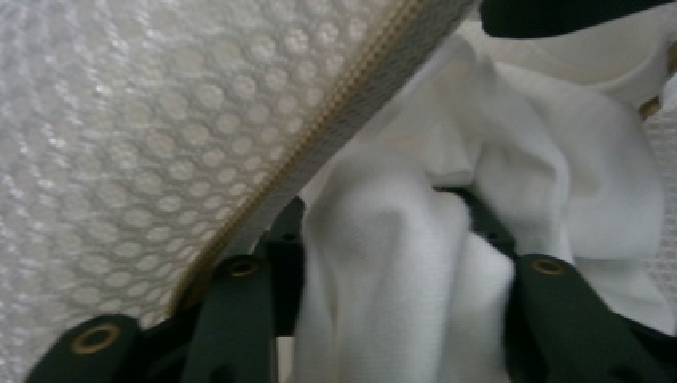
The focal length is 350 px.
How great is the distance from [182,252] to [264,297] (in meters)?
0.02

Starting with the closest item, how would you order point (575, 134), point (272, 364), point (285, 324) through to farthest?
point (272, 364)
point (285, 324)
point (575, 134)

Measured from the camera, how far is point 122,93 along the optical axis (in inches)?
2.19

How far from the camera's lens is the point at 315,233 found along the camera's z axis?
81 millimetres

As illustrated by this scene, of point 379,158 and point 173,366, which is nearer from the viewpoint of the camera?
point 173,366

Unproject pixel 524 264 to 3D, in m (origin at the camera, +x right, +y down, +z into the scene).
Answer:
(0.039, 0.015, 0.072)

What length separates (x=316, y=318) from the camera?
0.244 feet

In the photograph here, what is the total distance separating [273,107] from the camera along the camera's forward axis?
2.45 inches

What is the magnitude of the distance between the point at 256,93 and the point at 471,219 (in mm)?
60

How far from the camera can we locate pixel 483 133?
0.11 metres

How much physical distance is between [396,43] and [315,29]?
0.01m

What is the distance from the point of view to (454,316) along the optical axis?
6.9 centimetres

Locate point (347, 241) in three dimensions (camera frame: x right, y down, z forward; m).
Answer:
(0.002, 0.011, 0.076)

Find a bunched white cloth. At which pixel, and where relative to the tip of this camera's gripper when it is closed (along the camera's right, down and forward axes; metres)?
(384, 264), offset (0.000, 0.007, -0.043)

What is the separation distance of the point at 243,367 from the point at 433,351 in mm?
35

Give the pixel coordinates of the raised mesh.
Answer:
[120, 144]

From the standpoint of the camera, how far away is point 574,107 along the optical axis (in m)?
0.12

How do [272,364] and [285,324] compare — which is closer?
[272,364]

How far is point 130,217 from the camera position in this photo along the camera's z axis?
6.4 cm
